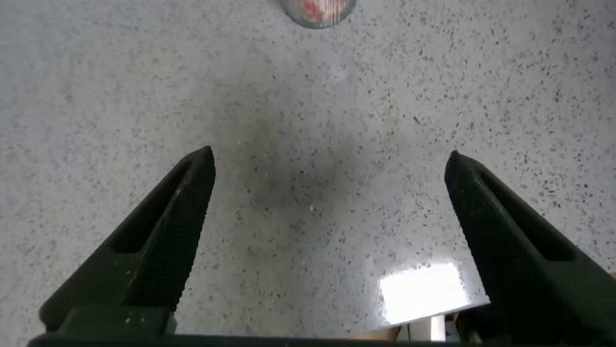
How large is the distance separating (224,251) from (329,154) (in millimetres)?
124

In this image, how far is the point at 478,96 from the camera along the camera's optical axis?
0.259 metres

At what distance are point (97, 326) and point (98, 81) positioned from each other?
1.067 feet

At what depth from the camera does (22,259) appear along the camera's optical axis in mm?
296

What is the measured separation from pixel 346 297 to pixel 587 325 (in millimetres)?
208

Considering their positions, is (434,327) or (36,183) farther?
(36,183)

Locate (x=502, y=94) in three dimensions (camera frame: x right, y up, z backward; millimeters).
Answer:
(167, 64, -257)

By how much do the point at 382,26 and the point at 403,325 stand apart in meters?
0.258

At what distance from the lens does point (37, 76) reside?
0.321 m

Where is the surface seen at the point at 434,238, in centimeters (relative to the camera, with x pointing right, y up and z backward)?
(10.7, -5.3, -25.0)

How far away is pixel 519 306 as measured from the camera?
0.079 meters

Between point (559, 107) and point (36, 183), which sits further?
point (36, 183)

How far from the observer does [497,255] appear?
8.8 centimetres

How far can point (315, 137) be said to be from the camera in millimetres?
274

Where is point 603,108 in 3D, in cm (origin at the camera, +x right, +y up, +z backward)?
(24.0, 5.1, -24.5)

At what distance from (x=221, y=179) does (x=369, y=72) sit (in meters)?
0.162

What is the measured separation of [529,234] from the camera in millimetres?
82

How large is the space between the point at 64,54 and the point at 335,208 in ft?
1.048

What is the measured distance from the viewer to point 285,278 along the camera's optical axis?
262 mm

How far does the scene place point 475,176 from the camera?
0.330 feet
